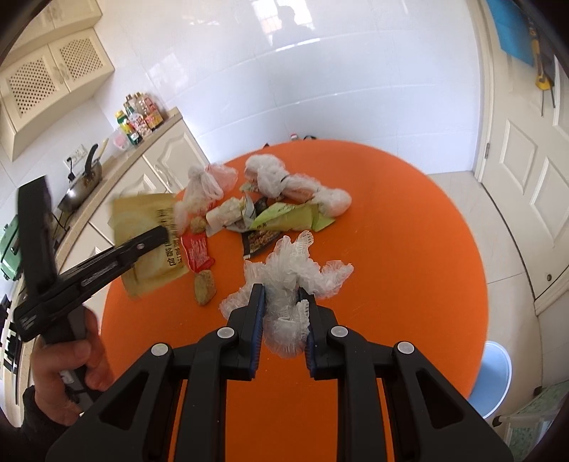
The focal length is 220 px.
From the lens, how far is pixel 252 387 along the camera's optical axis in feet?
0.524

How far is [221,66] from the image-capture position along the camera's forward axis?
0.841 meters

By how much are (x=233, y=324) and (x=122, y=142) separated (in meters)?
1.480

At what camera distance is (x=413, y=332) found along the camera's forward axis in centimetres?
14.2

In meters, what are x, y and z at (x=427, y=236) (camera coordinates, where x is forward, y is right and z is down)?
(0.190, 0.154, 0.002)

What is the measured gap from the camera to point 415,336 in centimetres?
13.9

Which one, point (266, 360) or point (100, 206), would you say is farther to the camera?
point (100, 206)

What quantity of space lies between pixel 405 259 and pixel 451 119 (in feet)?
4.106

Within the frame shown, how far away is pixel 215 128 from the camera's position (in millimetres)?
1138

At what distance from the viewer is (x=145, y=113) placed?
91.0 centimetres

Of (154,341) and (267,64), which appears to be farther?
(267,64)

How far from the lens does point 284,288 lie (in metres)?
0.118

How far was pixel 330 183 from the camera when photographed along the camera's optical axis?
29.3 cm

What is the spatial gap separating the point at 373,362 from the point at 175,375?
0.071 meters

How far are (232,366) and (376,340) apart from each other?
0.137 m

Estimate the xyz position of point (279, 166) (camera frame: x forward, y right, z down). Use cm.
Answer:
(29.8, 0.0, -9.6)

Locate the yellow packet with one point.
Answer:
(142,269)

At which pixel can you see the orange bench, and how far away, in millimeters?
(409,248), 192 millimeters

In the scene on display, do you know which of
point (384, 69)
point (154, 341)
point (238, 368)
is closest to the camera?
point (238, 368)
